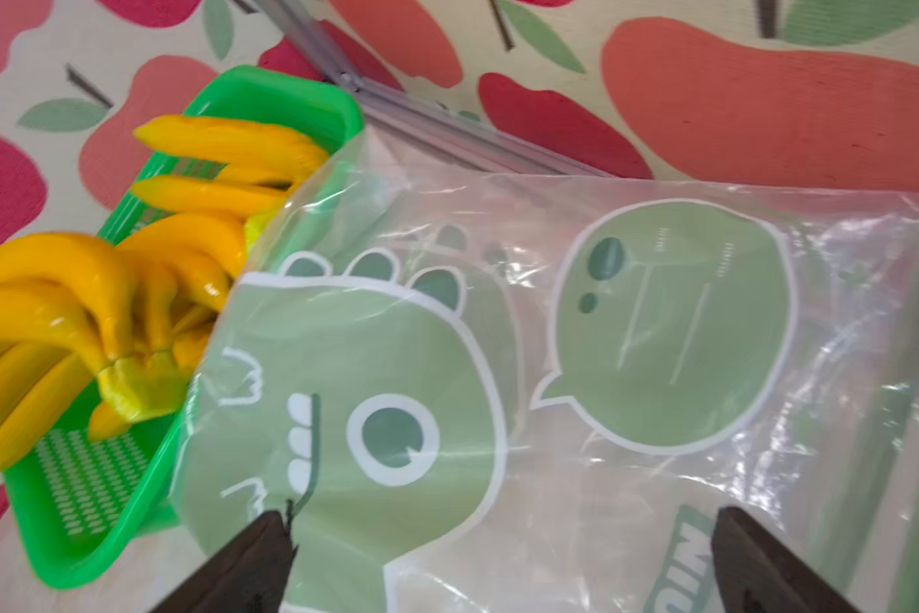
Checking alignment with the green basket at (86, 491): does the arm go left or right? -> Left
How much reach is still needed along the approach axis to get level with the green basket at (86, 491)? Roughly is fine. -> 8 inches
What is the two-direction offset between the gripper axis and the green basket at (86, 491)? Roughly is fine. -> Left 13 inches, down 8 inches
